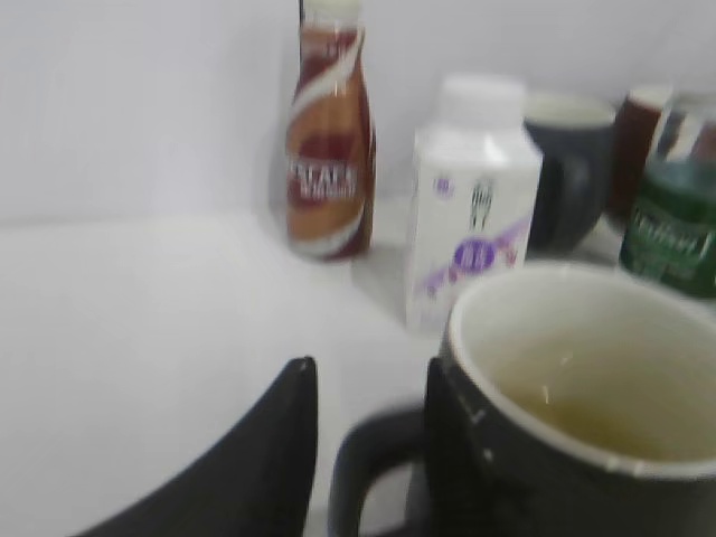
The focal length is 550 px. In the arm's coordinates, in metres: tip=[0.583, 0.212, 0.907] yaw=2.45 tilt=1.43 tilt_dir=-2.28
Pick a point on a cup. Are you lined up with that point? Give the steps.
Cup: at (527, 491)
Going straight down, the gripper lands at: (360, 466)
Error right in the image ≈ 0.017 m
Error up in the image ≈ -0.043 m
Image right, in the arm's axes = (cos(yaw), sin(yaw)) = (cos(2.45), sin(2.45)) = (-0.770, 0.638)
Image up, in the arm's axes = (-sin(yaw), cos(yaw)) = (-0.638, -0.770)
Move = error right · image right + error up · image up = 0.017 · (-0.770, 0.638) + (-0.043) · (-0.638, -0.770) = (0.014, 0.044) m
Target = tip + move = (0.583, 0.212) + (0.014, 0.044) = (0.597, 0.256) m
Length of the move = √(0.014² + 0.044²) = 0.046 m
Lined up (within 0.02 m)? 0.046 ≥ 0.02, so no
